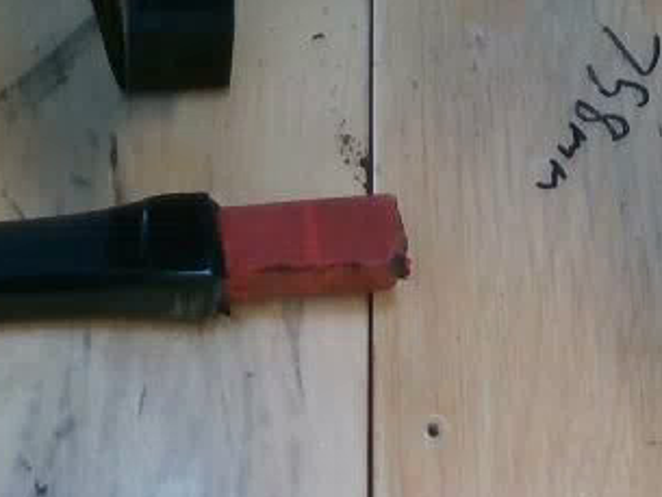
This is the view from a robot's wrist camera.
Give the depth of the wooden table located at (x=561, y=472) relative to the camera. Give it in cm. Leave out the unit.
33.2
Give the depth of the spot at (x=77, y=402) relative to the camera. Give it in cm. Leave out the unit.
32.4
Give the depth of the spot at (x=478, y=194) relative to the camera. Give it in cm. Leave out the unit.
37.2
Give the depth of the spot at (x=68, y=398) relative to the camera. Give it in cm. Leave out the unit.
32.5
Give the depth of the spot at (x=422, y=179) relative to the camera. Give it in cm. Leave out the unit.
37.2
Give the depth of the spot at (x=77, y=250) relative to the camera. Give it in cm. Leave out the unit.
31.9
